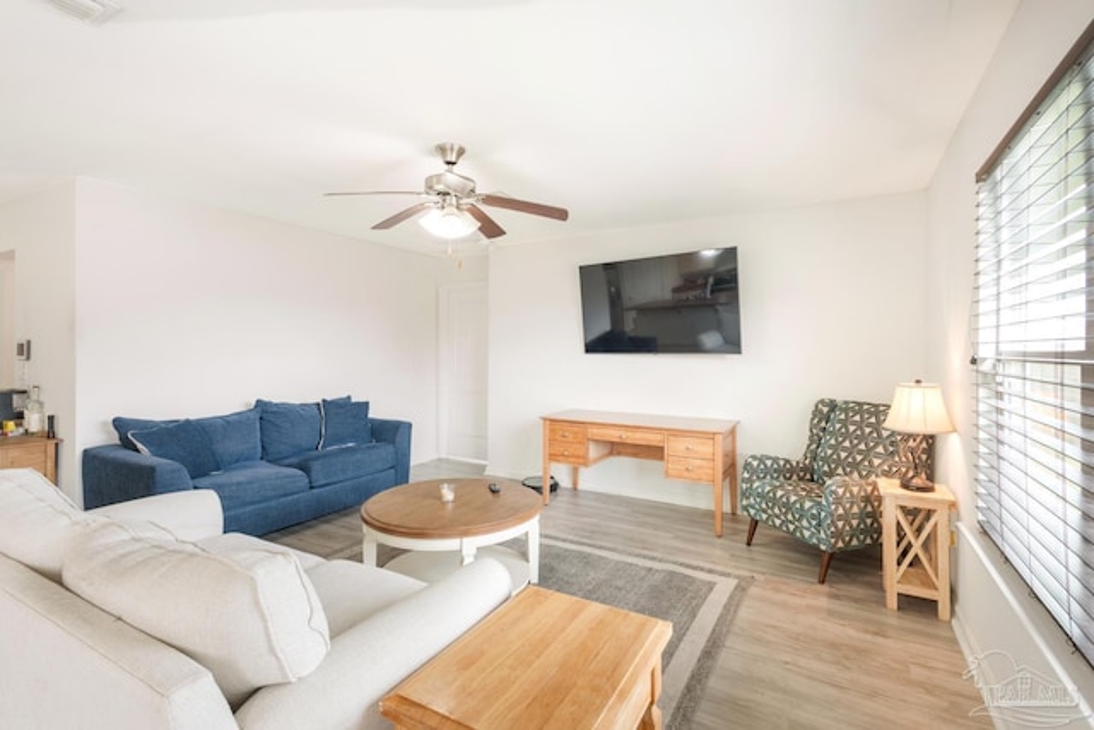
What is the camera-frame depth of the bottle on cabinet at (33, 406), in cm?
349.4
